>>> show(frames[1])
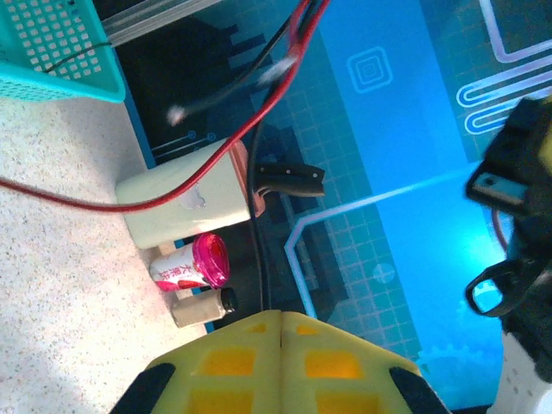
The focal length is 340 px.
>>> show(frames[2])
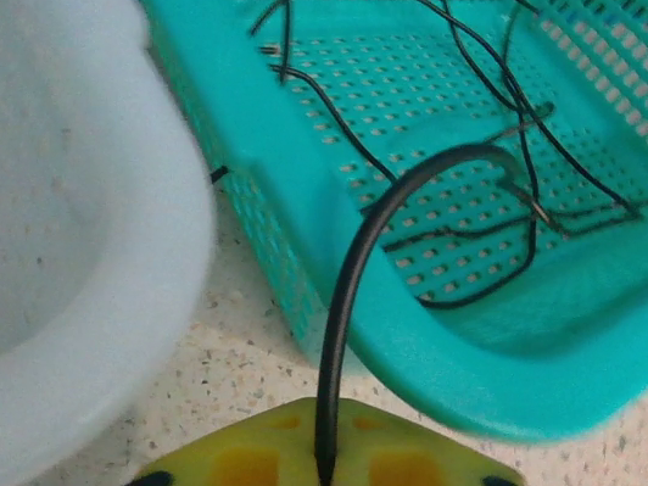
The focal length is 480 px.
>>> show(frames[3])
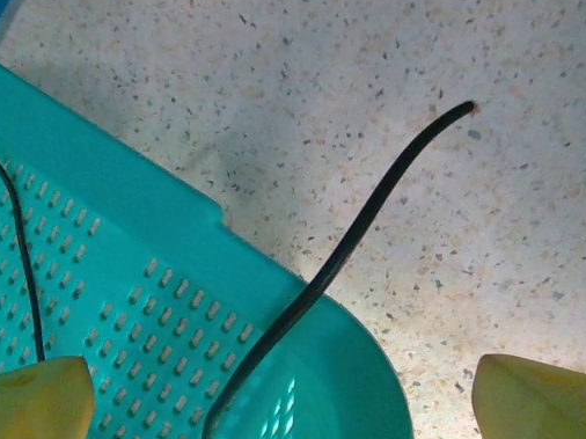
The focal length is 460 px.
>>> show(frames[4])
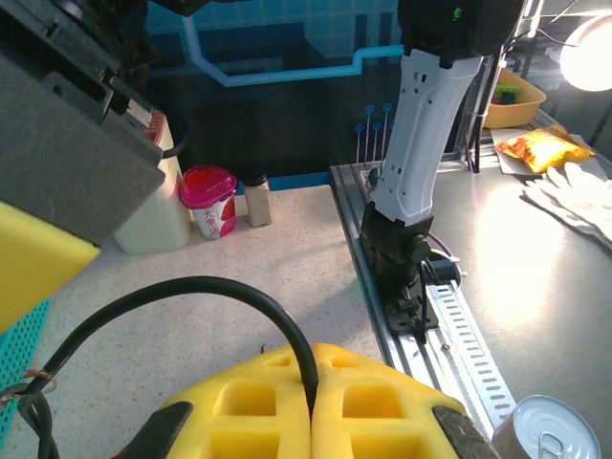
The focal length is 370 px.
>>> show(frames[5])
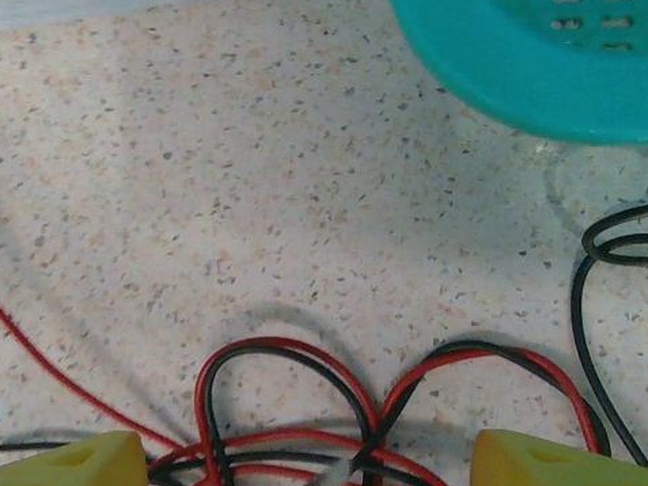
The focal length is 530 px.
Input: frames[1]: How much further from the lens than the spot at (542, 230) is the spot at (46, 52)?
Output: 23.0 centimetres
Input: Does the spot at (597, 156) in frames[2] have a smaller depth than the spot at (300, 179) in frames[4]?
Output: Yes
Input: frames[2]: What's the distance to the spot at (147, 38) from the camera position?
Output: 8.7 centimetres
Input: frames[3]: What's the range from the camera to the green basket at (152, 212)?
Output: 9.8 centimetres
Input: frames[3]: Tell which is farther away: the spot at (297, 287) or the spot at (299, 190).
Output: The spot at (299, 190)
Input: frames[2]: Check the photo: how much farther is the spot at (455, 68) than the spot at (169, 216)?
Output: 24.0 centimetres
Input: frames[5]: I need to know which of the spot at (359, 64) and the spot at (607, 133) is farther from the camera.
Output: The spot at (359, 64)
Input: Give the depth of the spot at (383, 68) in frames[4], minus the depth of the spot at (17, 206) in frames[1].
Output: 33.3 centimetres
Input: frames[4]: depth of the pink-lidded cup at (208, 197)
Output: 59.4 centimetres
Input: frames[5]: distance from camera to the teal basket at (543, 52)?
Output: 7.8 centimetres
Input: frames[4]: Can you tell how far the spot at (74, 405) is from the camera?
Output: 46.3 centimetres
